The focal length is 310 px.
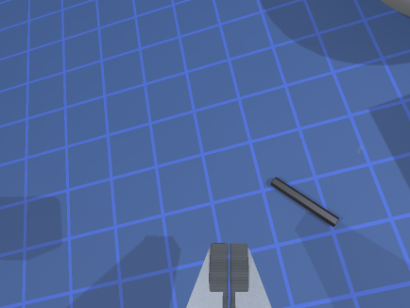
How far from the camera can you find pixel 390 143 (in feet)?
0.549

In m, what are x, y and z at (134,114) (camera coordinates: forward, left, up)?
(0.212, 0.047, 0.027)

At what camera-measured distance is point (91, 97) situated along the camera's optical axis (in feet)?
0.735

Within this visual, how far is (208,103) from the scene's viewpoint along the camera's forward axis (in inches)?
7.91

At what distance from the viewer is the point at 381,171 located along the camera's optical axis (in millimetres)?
165

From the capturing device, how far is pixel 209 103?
7.90 inches

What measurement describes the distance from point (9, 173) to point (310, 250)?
0.655ft

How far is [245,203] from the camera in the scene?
0.584 feet

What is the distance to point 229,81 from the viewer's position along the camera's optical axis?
7.93 inches

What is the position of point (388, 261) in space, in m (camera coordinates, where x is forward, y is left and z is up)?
(0.153, -0.091, -0.053)

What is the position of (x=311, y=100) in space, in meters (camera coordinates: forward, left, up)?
(0.185, -0.064, 0.032)

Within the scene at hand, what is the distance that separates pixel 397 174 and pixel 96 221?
174 mm

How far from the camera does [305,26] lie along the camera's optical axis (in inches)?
7.85

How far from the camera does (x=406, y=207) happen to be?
0.157 m
